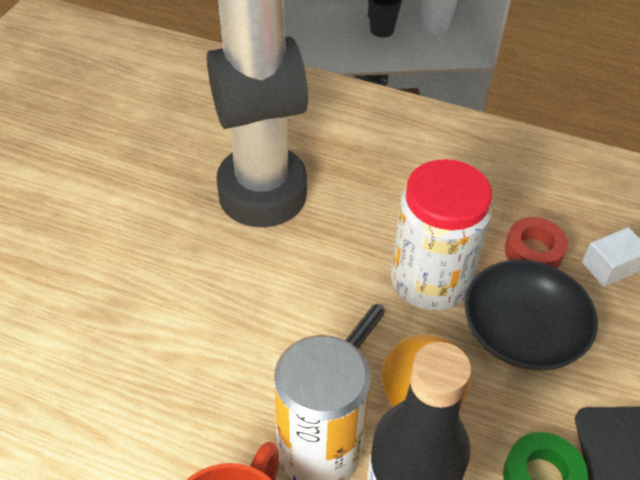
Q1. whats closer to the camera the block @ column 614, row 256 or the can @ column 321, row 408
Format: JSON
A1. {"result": "can"}

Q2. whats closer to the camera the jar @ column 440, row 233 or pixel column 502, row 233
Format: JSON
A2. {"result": "jar @ column 440, row 233"}

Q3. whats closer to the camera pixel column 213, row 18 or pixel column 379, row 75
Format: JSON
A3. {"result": "pixel column 379, row 75"}

